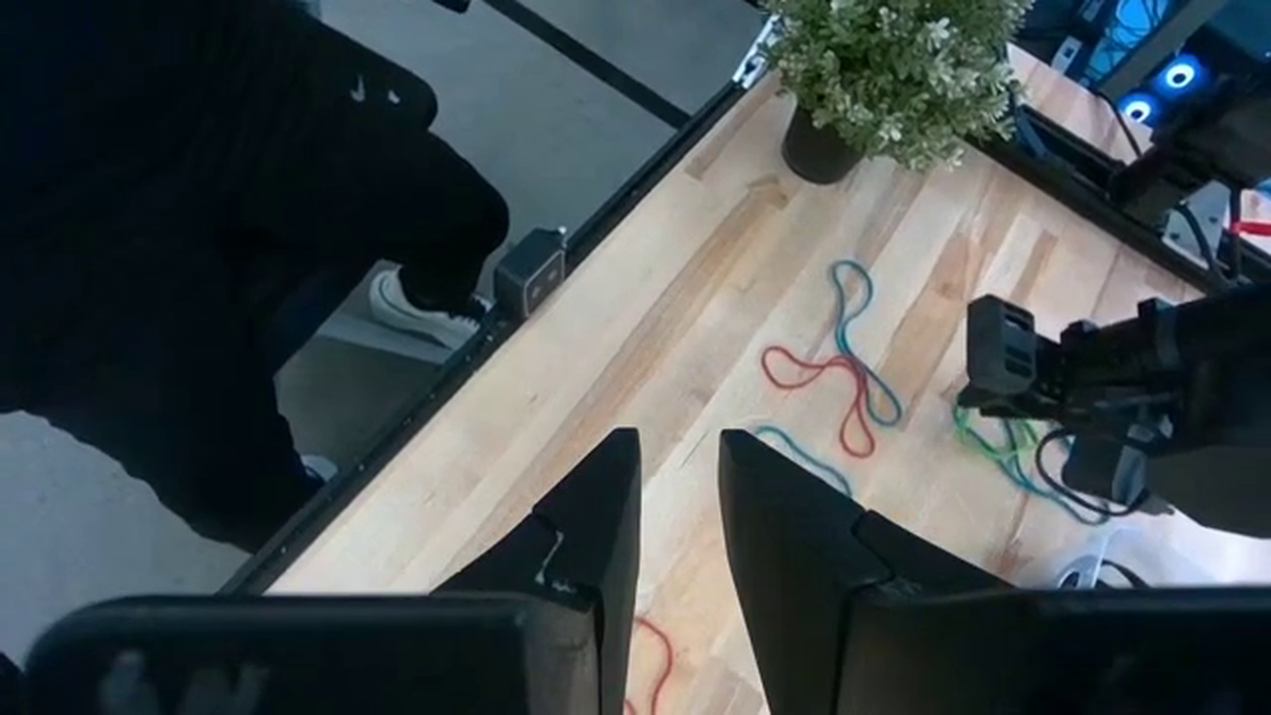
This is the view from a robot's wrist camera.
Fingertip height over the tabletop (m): 0.319
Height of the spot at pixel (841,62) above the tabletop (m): 0.136
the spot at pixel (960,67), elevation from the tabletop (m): 0.166
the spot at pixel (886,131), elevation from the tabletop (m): 0.124
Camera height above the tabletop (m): 0.422
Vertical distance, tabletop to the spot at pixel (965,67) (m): 0.166
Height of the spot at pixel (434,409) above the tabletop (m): 0.000
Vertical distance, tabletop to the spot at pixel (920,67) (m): 0.165
